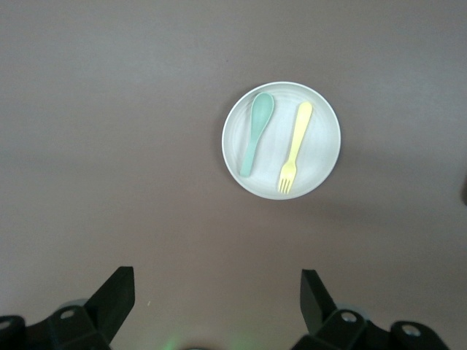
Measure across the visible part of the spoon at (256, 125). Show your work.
Real span ~ 14.9 cm
Edges: (243, 176), (266, 93)
Span in the image = sqrt((266 - 243)**2 + (176 - 93)**2) = 86 px
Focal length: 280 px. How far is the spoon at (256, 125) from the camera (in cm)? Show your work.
Distance = focal length * real span / span in the image = 280 * 14.9 / 86 = 48.5 cm
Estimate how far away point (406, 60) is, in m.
0.462
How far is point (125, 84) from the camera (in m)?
0.492
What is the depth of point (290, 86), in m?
0.476
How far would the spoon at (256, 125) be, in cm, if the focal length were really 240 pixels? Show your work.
Distance = focal length * real span / span in the image = 240 * 14.9 / 86 = 41.6 cm
